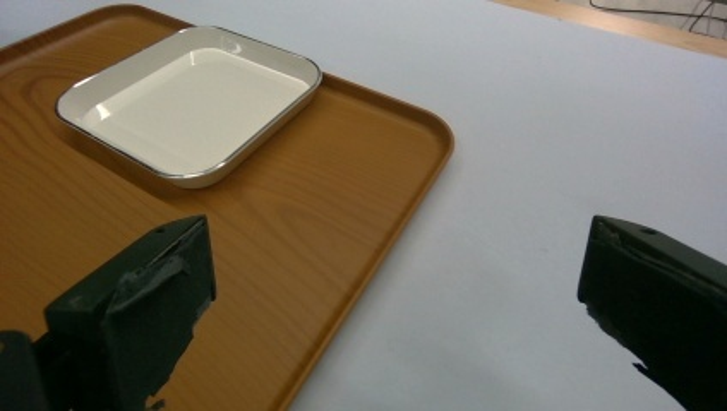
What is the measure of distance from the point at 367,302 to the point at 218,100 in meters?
0.20

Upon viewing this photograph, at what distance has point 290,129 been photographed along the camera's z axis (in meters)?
0.28

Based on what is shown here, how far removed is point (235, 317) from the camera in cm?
18.9

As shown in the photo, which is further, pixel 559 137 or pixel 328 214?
pixel 559 137

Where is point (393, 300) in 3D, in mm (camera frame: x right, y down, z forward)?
(16, 51, 198)

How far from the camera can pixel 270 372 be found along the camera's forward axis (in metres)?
0.17

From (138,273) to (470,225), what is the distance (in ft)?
0.64

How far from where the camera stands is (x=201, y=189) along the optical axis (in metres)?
0.24

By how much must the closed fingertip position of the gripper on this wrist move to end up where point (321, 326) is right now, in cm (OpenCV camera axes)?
(-3.0, 5.4, 7.5)

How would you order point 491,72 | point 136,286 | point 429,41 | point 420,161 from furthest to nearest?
point 429,41, point 491,72, point 420,161, point 136,286

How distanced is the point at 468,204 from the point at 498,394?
4.36 inches

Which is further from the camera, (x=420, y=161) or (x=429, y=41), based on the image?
(x=429, y=41)

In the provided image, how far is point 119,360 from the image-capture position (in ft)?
0.19

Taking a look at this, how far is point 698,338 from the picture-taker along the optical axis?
63 millimetres

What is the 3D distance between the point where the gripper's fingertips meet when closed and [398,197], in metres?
0.13

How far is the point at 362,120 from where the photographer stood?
0.925 ft

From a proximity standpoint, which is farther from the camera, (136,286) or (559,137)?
(559,137)

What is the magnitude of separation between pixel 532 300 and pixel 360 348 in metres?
0.10

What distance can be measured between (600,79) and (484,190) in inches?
7.23

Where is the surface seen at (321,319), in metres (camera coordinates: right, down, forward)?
(-0.021, 0.058, 0.190)

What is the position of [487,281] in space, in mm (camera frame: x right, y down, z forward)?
(69, 43, 206)

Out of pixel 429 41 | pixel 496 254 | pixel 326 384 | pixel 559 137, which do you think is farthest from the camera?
pixel 429 41

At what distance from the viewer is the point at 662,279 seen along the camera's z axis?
0.07m

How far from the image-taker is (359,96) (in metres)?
0.29

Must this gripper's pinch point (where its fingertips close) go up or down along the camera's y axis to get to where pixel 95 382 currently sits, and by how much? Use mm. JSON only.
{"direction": "down", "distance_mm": 20}

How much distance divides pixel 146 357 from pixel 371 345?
13.5cm

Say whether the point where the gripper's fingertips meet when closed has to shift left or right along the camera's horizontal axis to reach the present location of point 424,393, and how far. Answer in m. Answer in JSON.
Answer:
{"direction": "right", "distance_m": 0.020}
